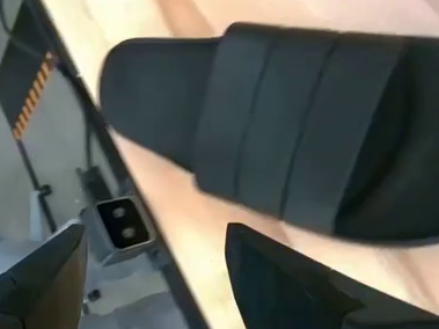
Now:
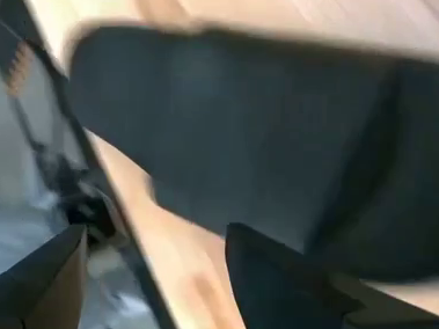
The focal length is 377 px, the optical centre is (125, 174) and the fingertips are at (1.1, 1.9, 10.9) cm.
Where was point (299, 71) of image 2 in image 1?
[324, 51]
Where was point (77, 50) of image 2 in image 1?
[106, 61]
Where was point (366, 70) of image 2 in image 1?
[383, 46]
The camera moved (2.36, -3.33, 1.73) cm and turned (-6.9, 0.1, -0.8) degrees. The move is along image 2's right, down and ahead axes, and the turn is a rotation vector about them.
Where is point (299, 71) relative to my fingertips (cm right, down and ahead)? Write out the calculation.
Match in image 1: (324, 51)
Lens distortion: small
Corrected for the turn = (324, 51) rotated by (6.9, -0.1, 0.8) degrees = (335, 2)
Parallax in y = 2 - 71 = -69 px
Pixels from centre = 2 - 174 = -172 px
Depth = (focal length * move down - pixels from centre * move ahead) / parallax = (377 * (-3.33) - (-172) * 1.73) / (-69) = (-1255.41 - (-297.56)) / (-69) = -957.85 / (-69) = 13.9 cm
Right of the camera = (x - centre x) * depth / focal length = (299 - 125) * 13.9 / 377 = 6.4 cm
Down from the camera = (y - centre y) * depth / focal length = (71 - 174) * 13.9 / 377 = -3.8 cm
Offset = (right, down, depth) - fingertips = (6.4, -3.8, 13.9) - (1.1, 1.9, 10.9) = (5.3, -5.7, 3.0) cm
Is that point where the fingertips would close? no
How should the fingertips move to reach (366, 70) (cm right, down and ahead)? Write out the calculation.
Match in image 1: (383, 46)
Lens distortion: small
Corrected for the turn = (383, 46) rotated by (6.9, -0.1, 0.8) degrees = (397, -3)
Parallax in y = -3 - 70 = -73 px
Pixels from centre = -3 - 174 = -177 px
Depth = (focal length * move down - pixels from centre * move ahead) / parallax = (377 * (-3.33) - (-177) * 1.73) / (-73) = (-1255.41 - (-306.21)) / (-73) = -949.2 / (-73) = 13.0 cm
Right of the camera ~ 8.4 cm
Down from the camera ~ -3.7 cm
Offset = (right, down, depth) - fingertips = (8.4, -3.7, 13.0) - (1.1, 1.9, 10.9) = (7.3, -5.6, 2.1) cm
Is that point where the fingertips would close? no
